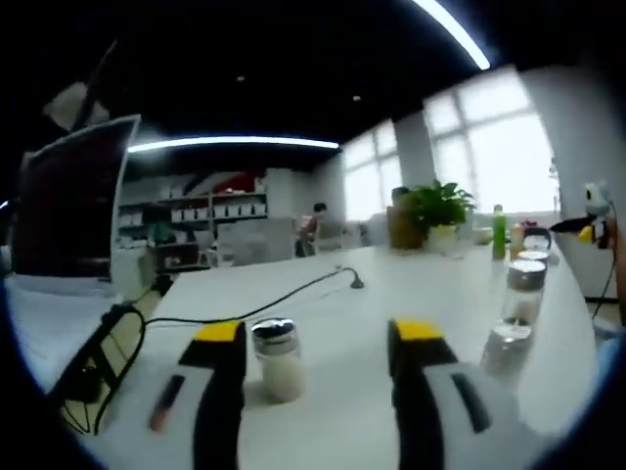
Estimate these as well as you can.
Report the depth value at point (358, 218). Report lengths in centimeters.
413.3cm
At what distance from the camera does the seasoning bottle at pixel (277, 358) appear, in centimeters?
16.5cm
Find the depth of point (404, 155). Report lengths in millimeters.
2858mm
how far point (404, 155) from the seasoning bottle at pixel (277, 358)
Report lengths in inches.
130.2in
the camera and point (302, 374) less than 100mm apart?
no
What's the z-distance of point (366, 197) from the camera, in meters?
3.869m
